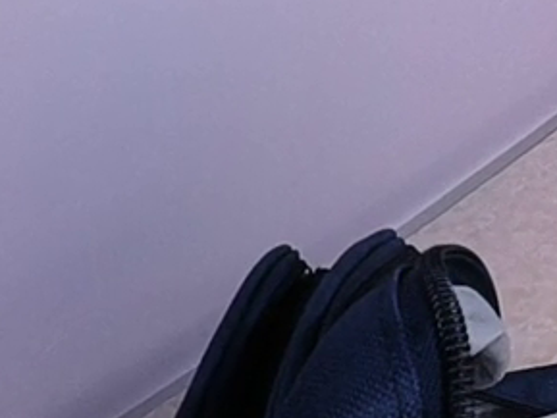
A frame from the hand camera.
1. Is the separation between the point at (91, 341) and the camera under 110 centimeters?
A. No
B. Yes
B
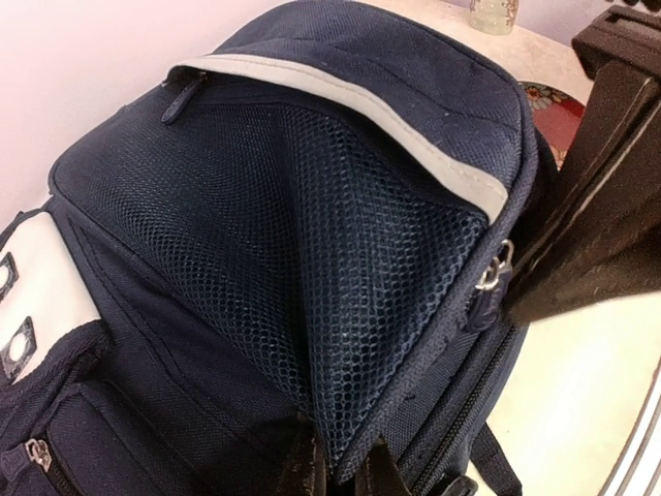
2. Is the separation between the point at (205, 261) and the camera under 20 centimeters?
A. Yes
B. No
A
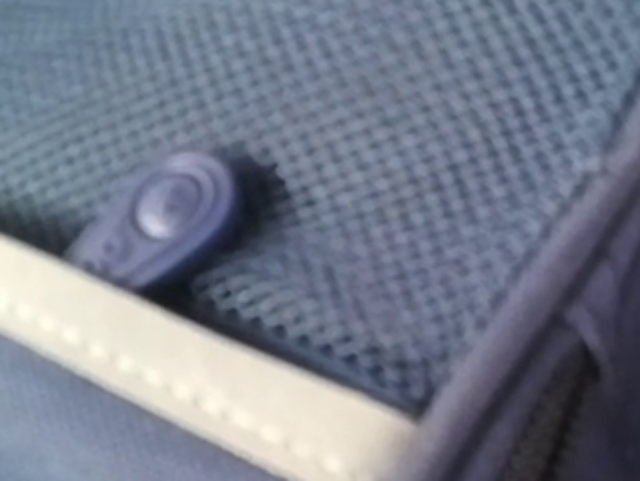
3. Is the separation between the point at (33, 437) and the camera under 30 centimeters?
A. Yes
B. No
A
